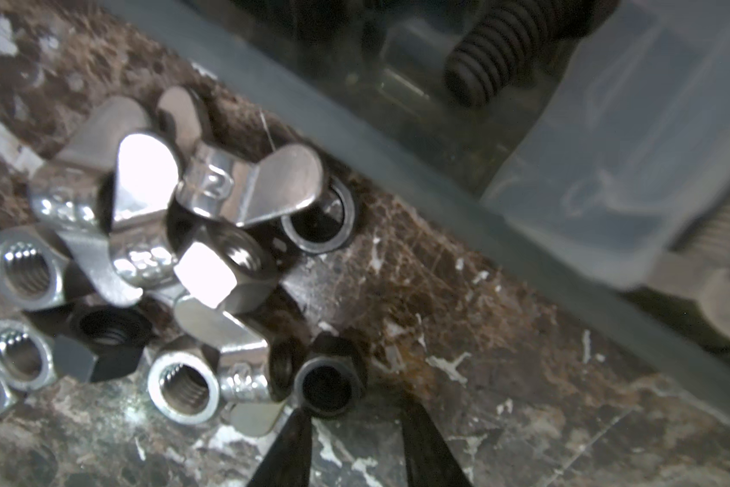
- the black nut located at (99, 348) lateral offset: Left 72 mm
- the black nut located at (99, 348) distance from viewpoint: 82 mm
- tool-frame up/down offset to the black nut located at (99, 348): Up 29 mm
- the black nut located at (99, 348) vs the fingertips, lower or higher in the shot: Higher
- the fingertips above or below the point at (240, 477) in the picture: Above
